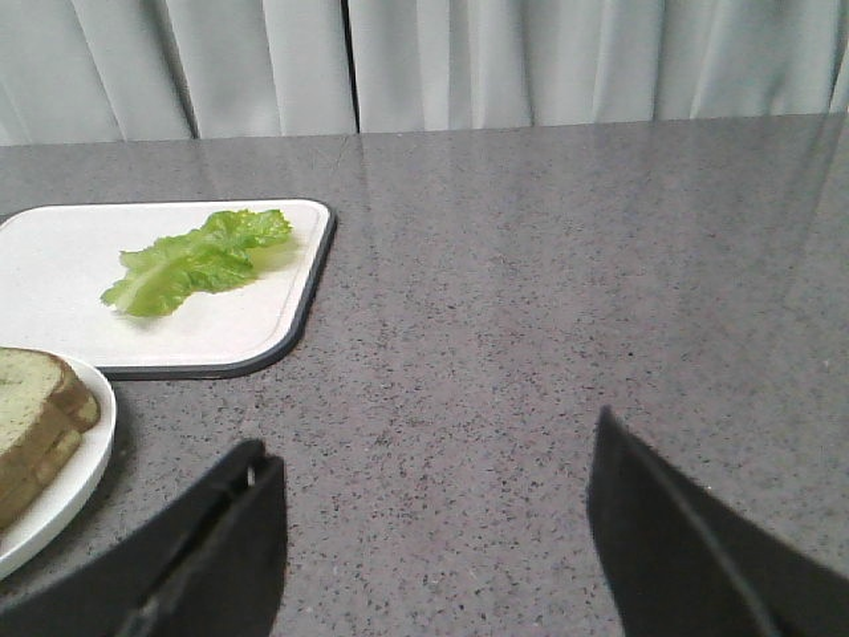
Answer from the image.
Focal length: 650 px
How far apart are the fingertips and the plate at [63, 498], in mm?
281 mm
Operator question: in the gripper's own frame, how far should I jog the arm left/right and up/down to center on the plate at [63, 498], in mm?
180 mm left, 133 mm down
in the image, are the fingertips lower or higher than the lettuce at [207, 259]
Lower
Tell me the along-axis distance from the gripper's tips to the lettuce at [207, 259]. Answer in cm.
38.2 cm
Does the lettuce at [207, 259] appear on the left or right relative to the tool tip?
Left
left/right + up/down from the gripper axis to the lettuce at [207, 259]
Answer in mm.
169 mm left, 74 mm down
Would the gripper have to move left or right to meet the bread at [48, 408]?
Left
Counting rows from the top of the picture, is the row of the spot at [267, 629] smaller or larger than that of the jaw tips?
Larger
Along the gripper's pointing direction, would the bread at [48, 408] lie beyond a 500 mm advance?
No
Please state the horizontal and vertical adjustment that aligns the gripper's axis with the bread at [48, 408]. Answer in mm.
203 mm left, 105 mm down
